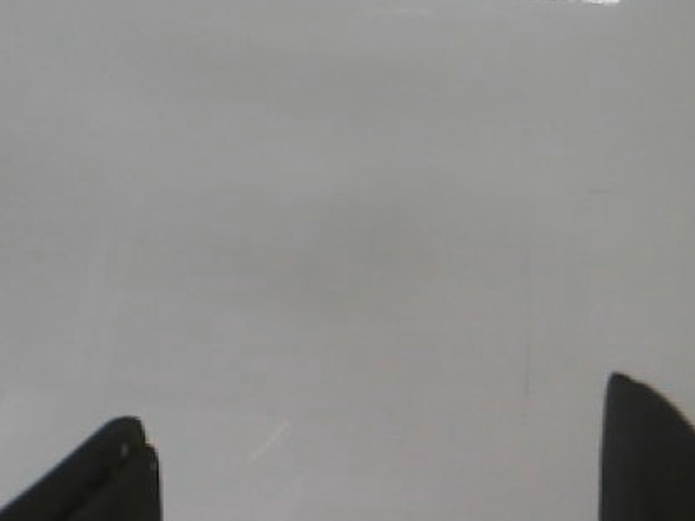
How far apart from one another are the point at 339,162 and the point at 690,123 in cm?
15.4

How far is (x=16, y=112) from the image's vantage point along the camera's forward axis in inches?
14.87

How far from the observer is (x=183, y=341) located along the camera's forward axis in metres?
0.403

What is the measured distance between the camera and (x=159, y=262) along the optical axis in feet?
1.287

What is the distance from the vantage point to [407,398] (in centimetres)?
40.2

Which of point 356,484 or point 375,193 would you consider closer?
point 375,193

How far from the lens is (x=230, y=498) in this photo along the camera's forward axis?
1.393 feet

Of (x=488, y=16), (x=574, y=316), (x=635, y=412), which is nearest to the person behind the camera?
(x=635, y=412)

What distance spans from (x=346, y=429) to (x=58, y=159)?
7.30 inches

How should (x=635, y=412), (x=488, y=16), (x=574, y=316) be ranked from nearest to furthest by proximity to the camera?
(x=635, y=412)
(x=488, y=16)
(x=574, y=316)

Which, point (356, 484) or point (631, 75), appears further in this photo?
point (356, 484)

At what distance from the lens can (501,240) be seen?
378 millimetres

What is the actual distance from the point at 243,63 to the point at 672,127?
18.9cm

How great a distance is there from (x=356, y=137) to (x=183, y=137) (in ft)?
0.257

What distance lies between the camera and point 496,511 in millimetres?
415

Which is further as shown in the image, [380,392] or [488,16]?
[380,392]

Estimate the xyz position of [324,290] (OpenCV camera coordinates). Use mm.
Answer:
(-11, 14, 390)

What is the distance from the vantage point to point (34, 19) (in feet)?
1.202

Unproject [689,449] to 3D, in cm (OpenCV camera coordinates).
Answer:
(4.0, 2.2, 9.7)

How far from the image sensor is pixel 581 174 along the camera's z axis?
367 mm

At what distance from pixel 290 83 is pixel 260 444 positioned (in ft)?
0.580

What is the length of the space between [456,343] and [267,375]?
9.2 cm

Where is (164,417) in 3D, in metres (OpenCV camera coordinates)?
(-0.090, 0.077, 0.415)
